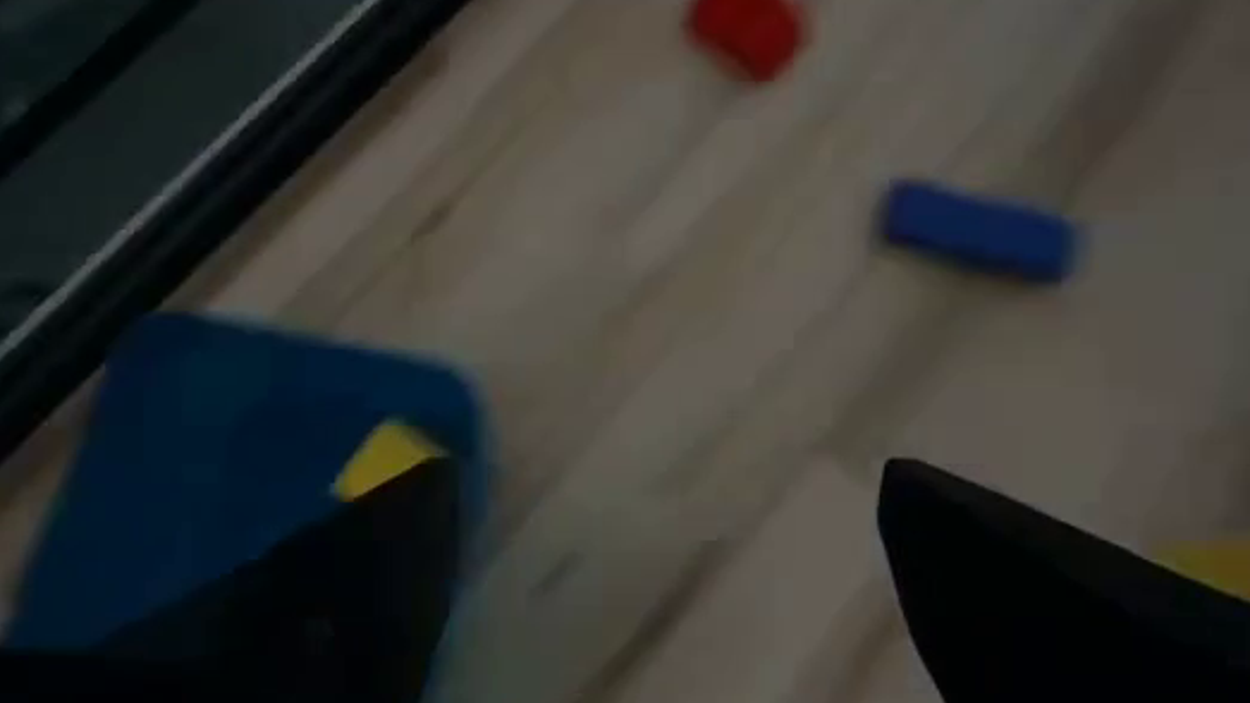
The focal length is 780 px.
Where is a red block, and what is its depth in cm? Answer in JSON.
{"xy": [742, 15], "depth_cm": 33.7}
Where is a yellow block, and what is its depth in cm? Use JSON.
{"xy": [393, 450], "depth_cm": 26.5}
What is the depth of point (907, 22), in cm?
35.6
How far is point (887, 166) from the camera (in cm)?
33.6
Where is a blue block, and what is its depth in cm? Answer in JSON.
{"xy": [993, 235], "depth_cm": 30.8}
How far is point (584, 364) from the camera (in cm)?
31.5
